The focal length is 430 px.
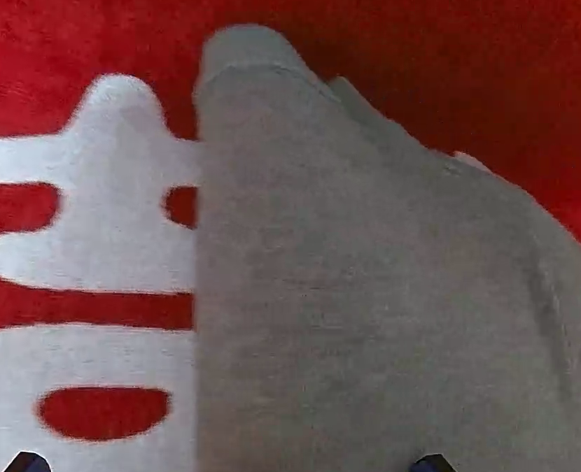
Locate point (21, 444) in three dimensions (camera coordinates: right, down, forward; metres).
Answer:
(-0.089, 0.066, 0.109)

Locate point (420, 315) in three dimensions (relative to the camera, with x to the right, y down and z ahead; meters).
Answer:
(0.043, 0.024, 0.134)

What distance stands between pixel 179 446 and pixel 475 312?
0.373ft

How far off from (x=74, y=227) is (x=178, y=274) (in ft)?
0.145

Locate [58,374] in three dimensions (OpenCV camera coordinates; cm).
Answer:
(-7.8, 4.4, 12.3)

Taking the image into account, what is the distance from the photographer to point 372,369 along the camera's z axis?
12.0 cm

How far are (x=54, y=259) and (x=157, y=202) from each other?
1.76 inches

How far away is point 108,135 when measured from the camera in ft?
0.543

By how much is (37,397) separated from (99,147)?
102 mm

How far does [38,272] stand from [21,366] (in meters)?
0.035

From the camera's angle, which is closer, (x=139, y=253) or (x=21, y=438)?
(x=21, y=438)

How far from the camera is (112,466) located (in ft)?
0.381

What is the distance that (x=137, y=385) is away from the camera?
0.130m

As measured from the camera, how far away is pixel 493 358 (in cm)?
13.7

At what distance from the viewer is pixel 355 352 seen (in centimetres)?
12.2

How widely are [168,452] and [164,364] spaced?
30 millimetres

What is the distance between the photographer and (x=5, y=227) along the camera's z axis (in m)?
0.137

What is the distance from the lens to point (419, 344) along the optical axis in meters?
0.129

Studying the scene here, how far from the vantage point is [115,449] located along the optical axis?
4.69 inches
